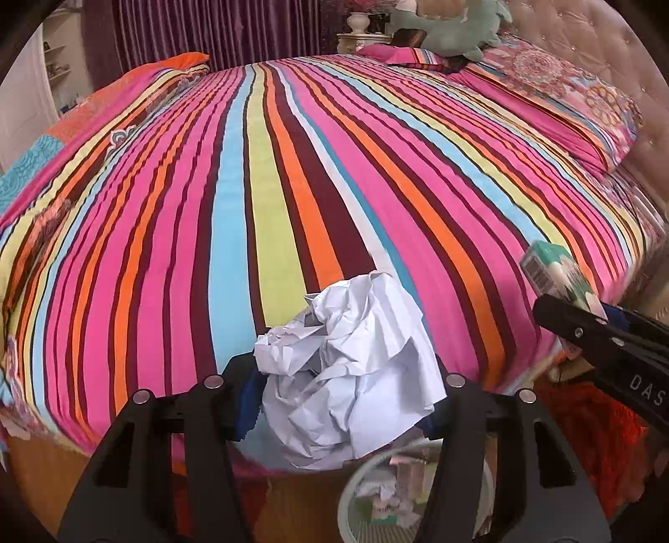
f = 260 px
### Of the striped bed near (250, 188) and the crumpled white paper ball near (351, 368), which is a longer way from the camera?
the striped bed

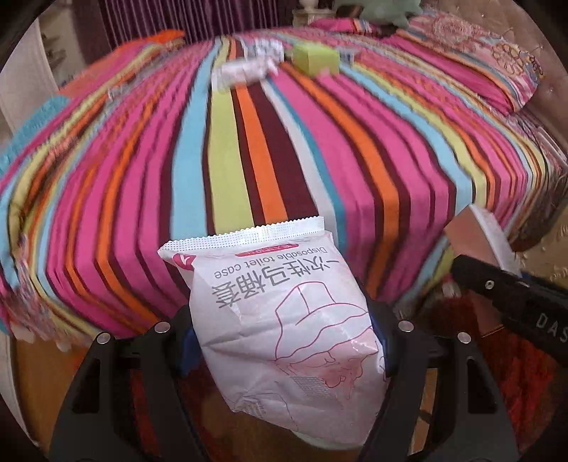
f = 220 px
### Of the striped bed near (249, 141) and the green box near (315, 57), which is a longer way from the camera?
the green box

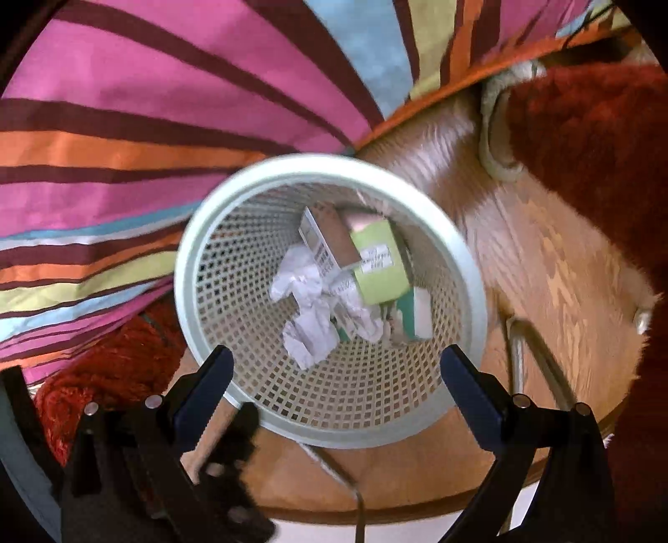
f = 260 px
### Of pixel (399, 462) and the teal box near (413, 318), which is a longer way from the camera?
pixel (399, 462)

